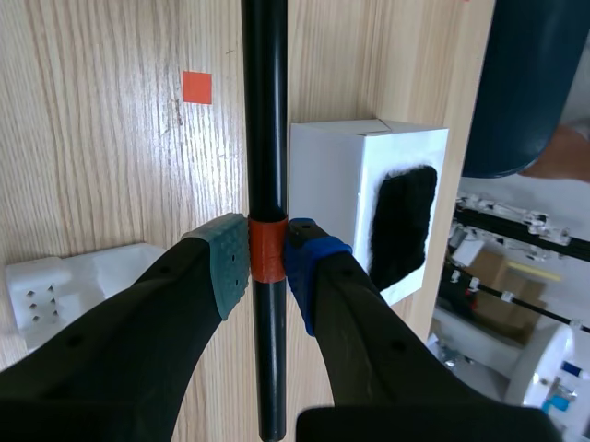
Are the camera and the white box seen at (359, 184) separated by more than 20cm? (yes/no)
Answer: Yes.
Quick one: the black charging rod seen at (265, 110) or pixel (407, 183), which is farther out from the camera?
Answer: Pixel (407, 183).
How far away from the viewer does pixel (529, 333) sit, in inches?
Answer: 73.8in.
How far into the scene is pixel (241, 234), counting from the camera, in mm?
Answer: 107mm.
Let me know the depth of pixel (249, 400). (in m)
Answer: 0.349m.
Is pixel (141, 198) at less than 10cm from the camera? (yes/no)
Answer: No.
